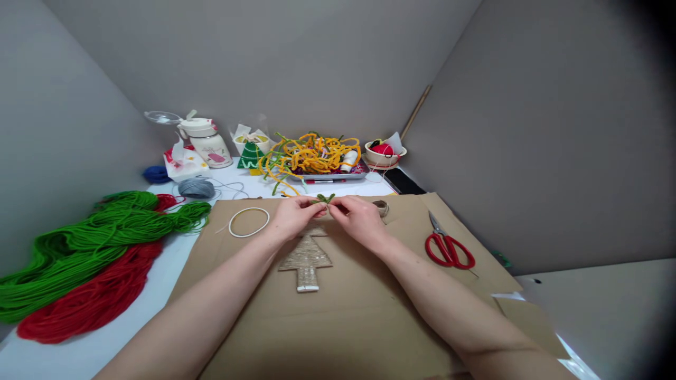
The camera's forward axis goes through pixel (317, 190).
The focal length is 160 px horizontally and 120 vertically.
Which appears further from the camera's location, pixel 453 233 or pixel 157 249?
pixel 453 233

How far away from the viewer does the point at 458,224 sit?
0.395 metres

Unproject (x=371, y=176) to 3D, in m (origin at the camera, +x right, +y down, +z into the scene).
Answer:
(0.181, -0.063, 0.550)

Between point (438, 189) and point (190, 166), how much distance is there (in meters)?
0.705

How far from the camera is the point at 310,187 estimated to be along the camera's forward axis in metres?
0.485

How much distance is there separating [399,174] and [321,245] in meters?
0.464

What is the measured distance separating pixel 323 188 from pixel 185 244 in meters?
0.358

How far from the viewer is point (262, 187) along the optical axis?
0.475m

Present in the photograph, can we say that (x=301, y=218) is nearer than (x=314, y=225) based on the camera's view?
Yes

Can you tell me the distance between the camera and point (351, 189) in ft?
1.607

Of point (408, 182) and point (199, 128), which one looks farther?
point (408, 182)

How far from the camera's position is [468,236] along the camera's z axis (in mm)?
370

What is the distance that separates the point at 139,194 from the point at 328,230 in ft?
1.355

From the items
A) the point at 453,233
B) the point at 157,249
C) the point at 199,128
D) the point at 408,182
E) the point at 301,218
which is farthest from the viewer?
the point at 408,182

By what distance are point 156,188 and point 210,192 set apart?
0.615ft

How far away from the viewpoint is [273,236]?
248 millimetres

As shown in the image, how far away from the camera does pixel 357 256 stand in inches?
12.70

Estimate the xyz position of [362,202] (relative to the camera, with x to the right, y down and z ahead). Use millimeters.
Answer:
(75, 27, 273)

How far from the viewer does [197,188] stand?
38.5 centimetres

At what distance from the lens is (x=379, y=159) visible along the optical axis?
529mm

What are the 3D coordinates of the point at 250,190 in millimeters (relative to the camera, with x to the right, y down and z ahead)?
(-187, 1, 459)

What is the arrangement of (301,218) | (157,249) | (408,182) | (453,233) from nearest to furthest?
(301,218) → (157,249) → (453,233) → (408,182)

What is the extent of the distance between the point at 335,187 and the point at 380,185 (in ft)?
0.473
